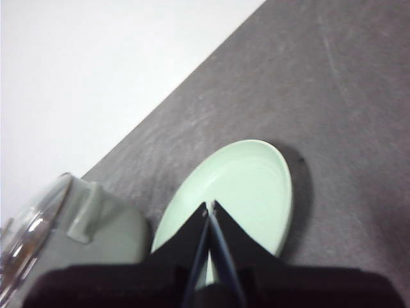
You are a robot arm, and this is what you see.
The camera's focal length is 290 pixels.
By how much, and which way, is the plate at <250, 186> off to the side of the gripper (cm)? Say it as you would aloud. five centimetres to the right
Ignoring left-right and up-down, how far ahead of the fingers along the approach axis is the plate at <250, 186> (cm)? Say it as you would aloud. seventeen centimetres
